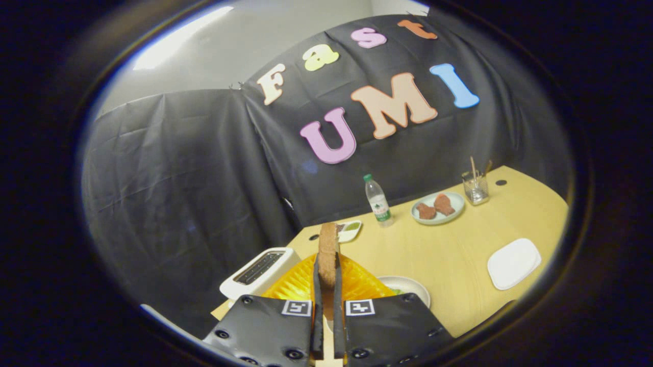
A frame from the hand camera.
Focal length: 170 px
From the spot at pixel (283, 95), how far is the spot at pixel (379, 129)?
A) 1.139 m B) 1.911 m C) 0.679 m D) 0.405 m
C)
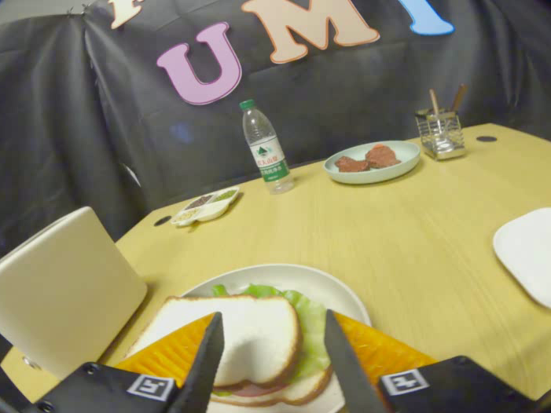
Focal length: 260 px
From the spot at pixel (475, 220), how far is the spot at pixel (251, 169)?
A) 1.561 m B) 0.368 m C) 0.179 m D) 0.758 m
D)
